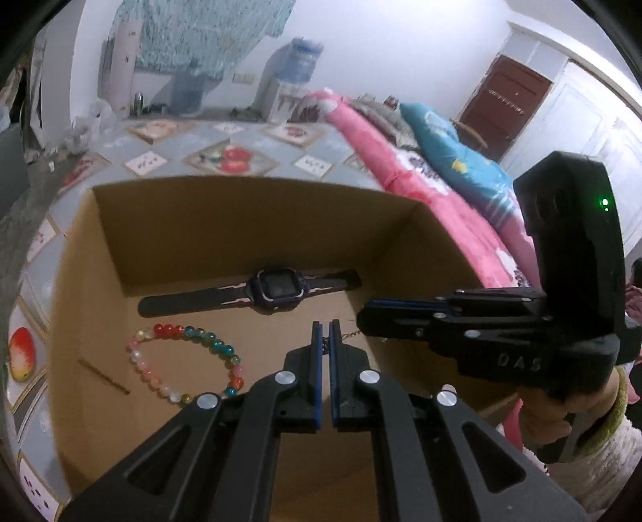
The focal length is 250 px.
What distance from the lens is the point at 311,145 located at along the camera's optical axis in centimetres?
46.8

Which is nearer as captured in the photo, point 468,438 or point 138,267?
point 468,438

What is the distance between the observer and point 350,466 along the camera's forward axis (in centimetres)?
16.1

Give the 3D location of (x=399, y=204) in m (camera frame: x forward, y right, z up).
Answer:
(0.232, 0.078, 0.066)

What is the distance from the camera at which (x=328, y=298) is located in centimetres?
26.0

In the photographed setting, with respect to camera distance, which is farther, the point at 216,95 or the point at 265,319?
the point at 216,95

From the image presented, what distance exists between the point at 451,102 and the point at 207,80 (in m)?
2.519

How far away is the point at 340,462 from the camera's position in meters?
0.161

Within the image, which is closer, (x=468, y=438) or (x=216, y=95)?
(x=468, y=438)

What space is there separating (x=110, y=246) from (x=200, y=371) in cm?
12.3

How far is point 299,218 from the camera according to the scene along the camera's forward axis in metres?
0.205

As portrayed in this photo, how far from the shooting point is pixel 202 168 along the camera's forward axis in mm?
319

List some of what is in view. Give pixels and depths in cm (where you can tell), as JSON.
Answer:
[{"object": "thin chain", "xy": [350, 335]}, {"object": "open cardboard box", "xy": [248, 216], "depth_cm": 18.3}, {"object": "watch", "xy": [276, 291], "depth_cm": 22.5}]

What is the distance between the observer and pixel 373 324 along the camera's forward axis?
139 millimetres

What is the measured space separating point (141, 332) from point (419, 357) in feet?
0.910

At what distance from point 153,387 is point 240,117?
6.577ft

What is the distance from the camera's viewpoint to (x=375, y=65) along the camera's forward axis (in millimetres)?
1559

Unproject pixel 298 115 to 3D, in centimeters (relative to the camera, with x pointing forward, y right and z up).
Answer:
(76.2, -8.3, 56.2)
